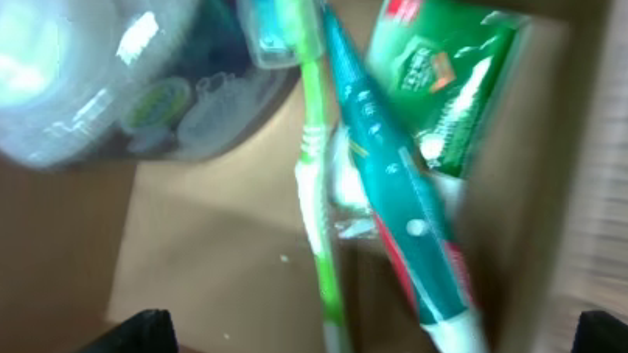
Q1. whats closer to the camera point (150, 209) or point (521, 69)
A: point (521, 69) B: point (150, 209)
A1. A

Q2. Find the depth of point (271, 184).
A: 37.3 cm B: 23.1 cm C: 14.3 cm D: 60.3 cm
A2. B

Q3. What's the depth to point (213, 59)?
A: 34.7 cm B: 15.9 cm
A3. B

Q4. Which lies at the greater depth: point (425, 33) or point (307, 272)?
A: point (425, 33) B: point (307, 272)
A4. B

